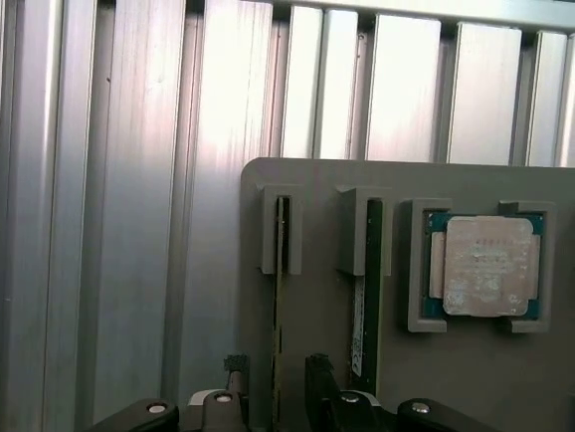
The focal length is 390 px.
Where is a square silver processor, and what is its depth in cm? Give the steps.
Location: (487, 264)
Edges: (431, 266), (537, 266)
Span in the image = 537 - 431 = 106 px
Real span ~ 4.8 cm
Depth = focal length * real span / span in the image = 390 * 4.8 / 106 = 17.7 cm
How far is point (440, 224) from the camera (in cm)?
16.8
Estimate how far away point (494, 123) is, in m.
0.19
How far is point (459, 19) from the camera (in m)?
0.18
